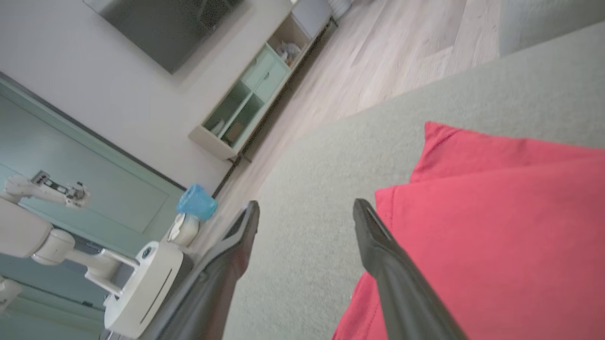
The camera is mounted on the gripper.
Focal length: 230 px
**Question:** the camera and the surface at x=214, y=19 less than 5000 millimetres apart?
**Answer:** Yes

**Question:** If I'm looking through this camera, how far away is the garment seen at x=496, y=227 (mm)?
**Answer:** About 116 millimetres

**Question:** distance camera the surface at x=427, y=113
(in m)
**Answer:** About 0.259 metres

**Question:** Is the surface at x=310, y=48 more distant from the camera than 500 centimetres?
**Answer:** No

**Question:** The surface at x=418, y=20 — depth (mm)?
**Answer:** About 1266 millimetres

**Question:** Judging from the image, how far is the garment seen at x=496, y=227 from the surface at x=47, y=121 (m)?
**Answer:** About 2.462 metres

